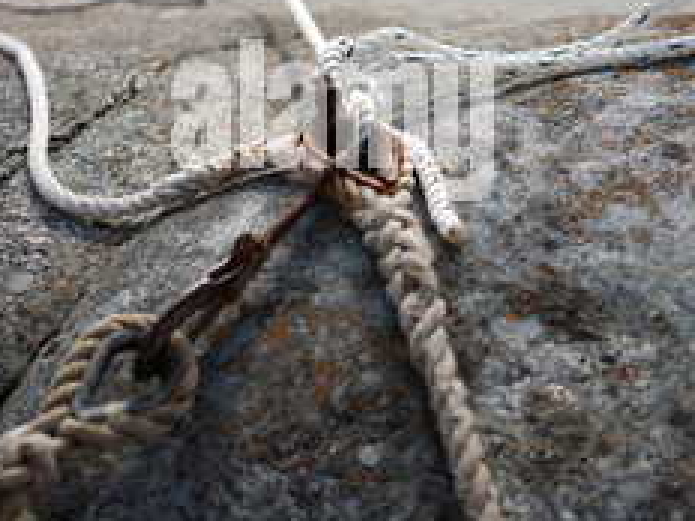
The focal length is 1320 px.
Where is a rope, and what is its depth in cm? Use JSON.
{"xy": [453, 411], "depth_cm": 61.3}
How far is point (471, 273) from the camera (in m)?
0.688
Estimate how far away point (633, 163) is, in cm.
74.1
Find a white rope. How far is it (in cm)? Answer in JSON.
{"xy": [558, 55], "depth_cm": 82.6}
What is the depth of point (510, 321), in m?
0.663
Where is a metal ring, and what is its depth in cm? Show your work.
Location: (124, 405)
Edge pixels: (70, 405), (178, 357)
Span in pixels = sqrt((178 - 70)**2 + (405 - 357)**2) = 118 px
True span ~ 5.6 cm
Distance from the camera = focal length * true span / span in pixels = 1320 * 5.6 / 118 = 62.6 cm
